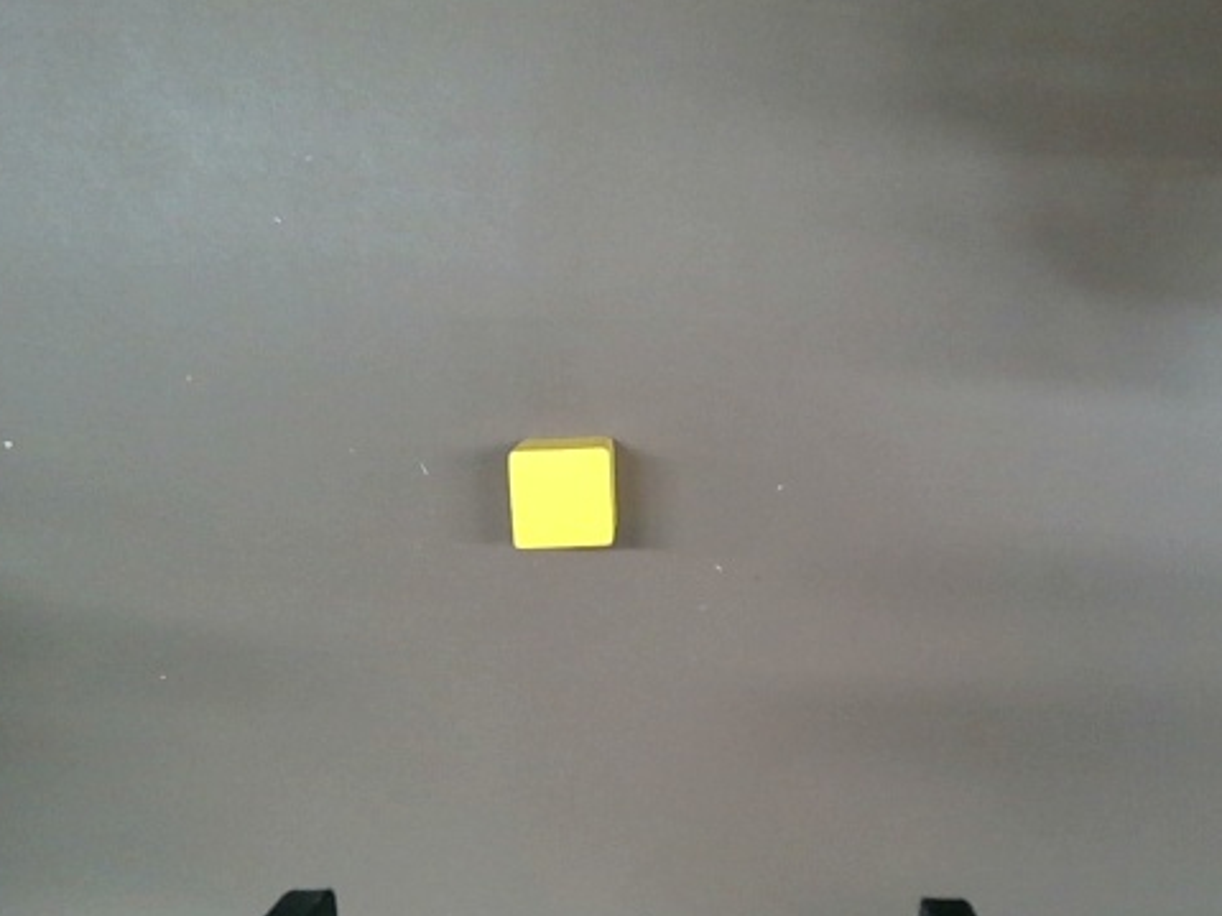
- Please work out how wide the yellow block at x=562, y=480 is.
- 0.050 metres, roughly.
